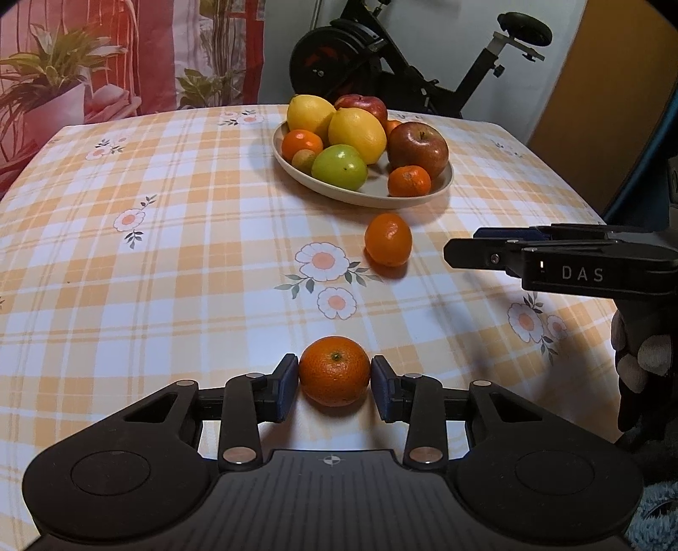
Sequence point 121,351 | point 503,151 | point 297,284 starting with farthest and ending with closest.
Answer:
point 503,151 → point 297,284 → point 121,351

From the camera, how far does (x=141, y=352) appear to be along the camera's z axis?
0.17 metres

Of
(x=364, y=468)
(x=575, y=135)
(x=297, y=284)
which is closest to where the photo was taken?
(x=364, y=468)

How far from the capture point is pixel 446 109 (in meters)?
1.04

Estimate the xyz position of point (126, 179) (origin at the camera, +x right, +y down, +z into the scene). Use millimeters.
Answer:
(-217, -114, 269)

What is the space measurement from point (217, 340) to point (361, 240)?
13.8cm

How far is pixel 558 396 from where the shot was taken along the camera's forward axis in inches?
7.48

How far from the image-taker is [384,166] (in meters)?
0.33

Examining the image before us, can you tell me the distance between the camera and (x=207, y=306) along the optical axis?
19.7 cm

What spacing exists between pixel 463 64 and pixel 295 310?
4.794 ft

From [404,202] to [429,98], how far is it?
108.5 centimetres

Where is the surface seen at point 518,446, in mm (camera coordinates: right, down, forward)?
(43, 36, 56)

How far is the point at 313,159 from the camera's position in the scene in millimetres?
277

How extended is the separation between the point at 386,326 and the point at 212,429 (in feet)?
0.42

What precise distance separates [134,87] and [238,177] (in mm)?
514

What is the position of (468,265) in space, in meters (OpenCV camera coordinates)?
(0.082, -0.013, 0.179)

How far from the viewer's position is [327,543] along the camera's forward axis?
0.124 ft

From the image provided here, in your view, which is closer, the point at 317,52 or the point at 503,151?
the point at 503,151

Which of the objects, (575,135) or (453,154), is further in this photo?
(575,135)

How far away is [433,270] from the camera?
248 mm

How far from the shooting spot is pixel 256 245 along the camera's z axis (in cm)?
23.6

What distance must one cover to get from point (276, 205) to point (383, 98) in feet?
3.96

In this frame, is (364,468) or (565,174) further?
(565,174)
